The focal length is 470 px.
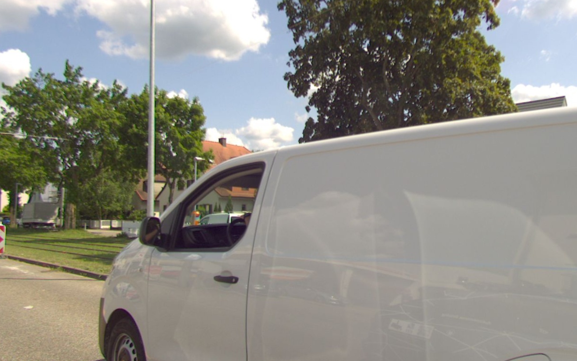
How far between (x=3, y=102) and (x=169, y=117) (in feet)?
56.1

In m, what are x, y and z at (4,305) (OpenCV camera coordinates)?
(-4.94, 2.14, 8.80)

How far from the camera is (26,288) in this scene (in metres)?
11.4

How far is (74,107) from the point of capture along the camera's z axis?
42.4m

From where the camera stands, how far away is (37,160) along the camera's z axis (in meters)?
46.3

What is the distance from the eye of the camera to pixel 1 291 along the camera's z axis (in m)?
10.7

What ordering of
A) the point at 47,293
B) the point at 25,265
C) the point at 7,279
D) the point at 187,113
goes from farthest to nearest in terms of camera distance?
the point at 187,113 > the point at 25,265 > the point at 7,279 > the point at 47,293

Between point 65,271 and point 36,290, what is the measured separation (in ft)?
11.3

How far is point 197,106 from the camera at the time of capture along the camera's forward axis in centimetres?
3187

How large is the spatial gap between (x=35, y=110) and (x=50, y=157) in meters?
5.32

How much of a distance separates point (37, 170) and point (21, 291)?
4742 cm

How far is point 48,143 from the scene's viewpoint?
48165 millimetres

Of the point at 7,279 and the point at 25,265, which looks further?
the point at 25,265

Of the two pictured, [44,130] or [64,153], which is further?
[44,130]

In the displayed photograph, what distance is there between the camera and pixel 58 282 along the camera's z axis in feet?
40.9

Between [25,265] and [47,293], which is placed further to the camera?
[25,265]

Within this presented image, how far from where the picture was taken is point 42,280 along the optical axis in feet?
43.3

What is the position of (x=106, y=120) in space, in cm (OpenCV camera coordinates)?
(-1492, -479, 4111)

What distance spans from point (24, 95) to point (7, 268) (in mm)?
29379

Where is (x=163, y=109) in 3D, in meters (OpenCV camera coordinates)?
(-7.86, -4.37, 31.33)

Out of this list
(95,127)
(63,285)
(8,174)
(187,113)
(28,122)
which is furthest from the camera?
(8,174)

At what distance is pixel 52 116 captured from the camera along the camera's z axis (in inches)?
1582

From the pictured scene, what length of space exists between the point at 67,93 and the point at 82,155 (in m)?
6.58
